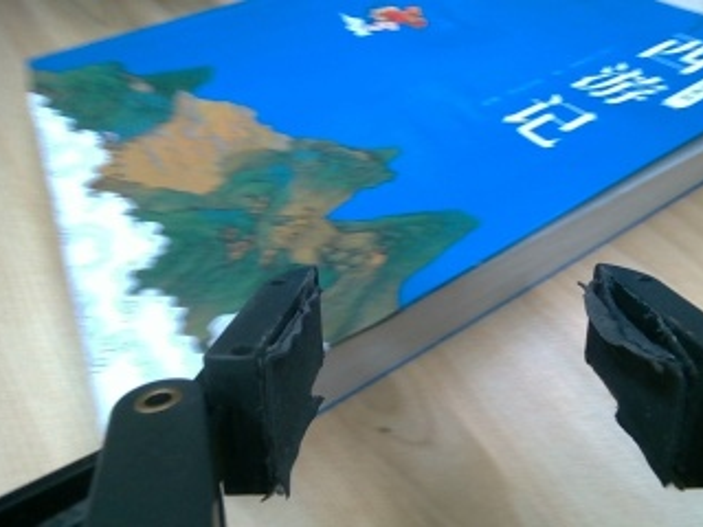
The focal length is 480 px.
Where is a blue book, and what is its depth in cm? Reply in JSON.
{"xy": [416, 148], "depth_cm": 15.4}
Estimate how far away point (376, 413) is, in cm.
13.9
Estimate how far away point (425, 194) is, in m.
0.142
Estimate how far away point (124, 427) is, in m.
0.060
